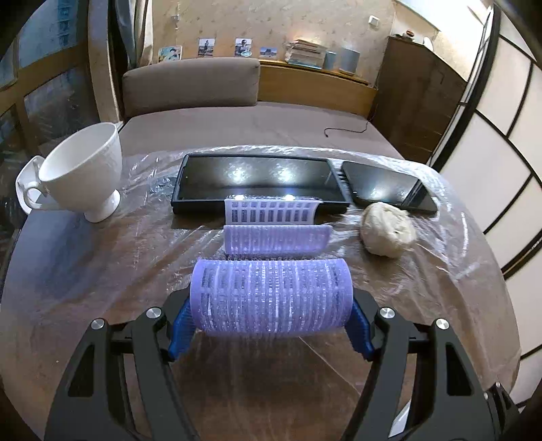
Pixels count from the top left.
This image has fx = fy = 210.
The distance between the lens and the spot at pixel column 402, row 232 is 156 millimeters.
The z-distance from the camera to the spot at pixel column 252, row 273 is 84 millimeters.
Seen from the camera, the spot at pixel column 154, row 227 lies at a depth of 156 millimeters.
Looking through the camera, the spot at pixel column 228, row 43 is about 1058 millimeters away.
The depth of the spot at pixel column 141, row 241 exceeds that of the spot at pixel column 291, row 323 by 66 millimeters.
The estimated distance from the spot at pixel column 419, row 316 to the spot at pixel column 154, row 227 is 239 millimeters.
